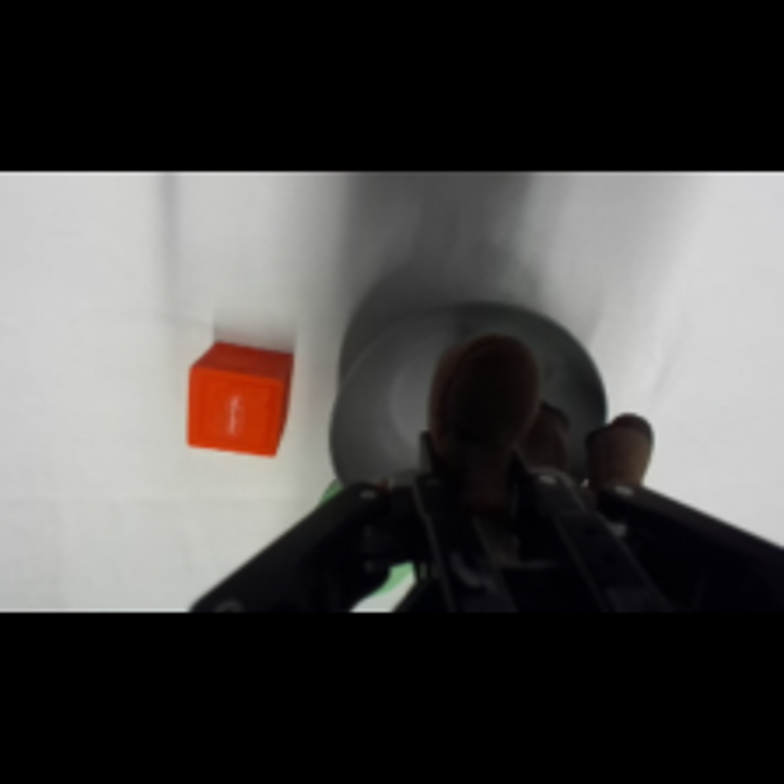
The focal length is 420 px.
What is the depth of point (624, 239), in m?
0.286
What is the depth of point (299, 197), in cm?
26.3
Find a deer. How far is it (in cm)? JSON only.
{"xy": [488, 393], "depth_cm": 13.6}
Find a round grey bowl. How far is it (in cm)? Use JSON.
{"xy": [376, 376], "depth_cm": 29.5}
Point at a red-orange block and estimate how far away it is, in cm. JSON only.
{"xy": [239, 397], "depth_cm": 25.7}
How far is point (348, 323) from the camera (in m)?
0.294
